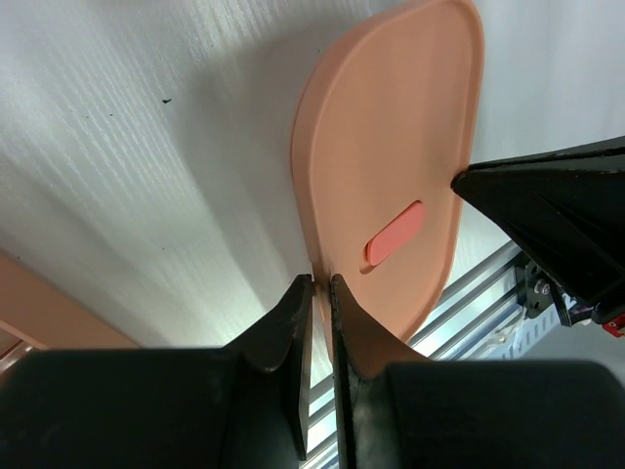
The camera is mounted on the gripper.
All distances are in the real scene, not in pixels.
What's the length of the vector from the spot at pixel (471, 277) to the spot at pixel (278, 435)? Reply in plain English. Estimated: 24.7 cm.
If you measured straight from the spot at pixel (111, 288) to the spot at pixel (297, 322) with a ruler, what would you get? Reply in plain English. Somewhere around 10.2 cm.
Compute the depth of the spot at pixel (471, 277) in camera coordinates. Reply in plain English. Its depth is about 27.8 cm.
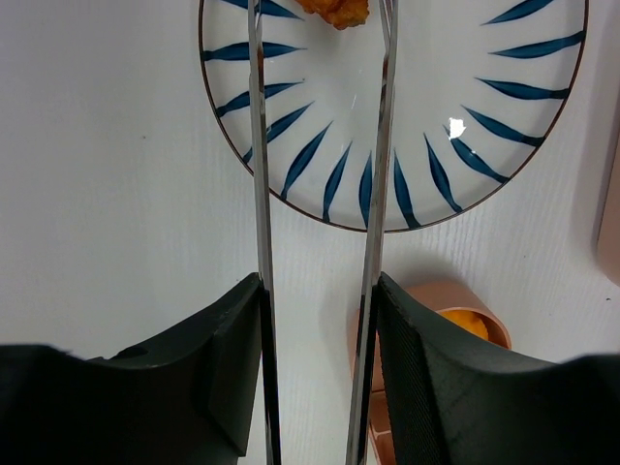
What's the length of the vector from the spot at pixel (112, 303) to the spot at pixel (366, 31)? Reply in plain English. Estimated: 24.1 cm.
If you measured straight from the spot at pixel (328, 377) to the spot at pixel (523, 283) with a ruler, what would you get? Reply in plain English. Somewhere around 15.9 cm.
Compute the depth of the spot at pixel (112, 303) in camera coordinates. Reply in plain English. Its depth is about 26.5 cm.
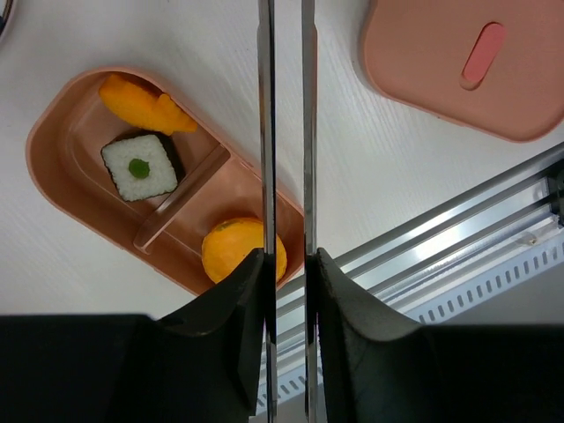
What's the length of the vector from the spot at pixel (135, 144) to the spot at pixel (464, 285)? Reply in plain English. Estimated: 33.3 cm.
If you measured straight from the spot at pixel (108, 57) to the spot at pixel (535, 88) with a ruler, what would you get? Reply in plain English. Somewhere around 31.5 cm.
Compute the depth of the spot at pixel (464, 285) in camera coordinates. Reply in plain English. Its depth is about 35.2 cm.
